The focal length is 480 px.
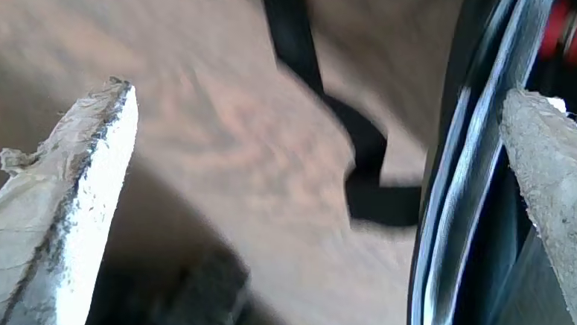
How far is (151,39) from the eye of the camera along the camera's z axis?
35.2cm

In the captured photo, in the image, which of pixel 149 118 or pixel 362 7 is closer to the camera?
pixel 362 7

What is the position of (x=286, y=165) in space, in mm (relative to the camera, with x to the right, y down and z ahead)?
(-2, 2, 391)

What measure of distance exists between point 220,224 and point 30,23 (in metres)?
0.24

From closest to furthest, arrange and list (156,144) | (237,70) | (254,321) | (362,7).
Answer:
(362,7) < (237,70) < (156,144) < (254,321)

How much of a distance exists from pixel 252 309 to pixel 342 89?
32.8 centimetres

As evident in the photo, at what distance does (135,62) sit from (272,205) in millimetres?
167

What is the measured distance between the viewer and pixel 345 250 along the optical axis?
0.43 meters

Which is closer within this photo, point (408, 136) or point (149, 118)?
point (408, 136)

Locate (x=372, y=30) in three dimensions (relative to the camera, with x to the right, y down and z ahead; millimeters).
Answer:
(51, -81, 291)

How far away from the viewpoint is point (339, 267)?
0.45 metres

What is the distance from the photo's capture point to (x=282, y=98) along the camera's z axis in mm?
348

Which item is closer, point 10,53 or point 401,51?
point 401,51

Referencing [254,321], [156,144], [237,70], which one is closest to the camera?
[237,70]

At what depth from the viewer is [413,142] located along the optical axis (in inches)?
13.18

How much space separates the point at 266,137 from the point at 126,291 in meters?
0.27

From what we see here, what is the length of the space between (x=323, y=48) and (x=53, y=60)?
0.24 metres

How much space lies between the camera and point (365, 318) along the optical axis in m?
0.49

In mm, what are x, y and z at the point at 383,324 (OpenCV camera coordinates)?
(94, 160, 490)

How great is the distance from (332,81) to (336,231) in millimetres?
151

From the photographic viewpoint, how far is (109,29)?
0.36 metres

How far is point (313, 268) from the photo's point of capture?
469 millimetres

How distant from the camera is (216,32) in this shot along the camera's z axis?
32.9 cm
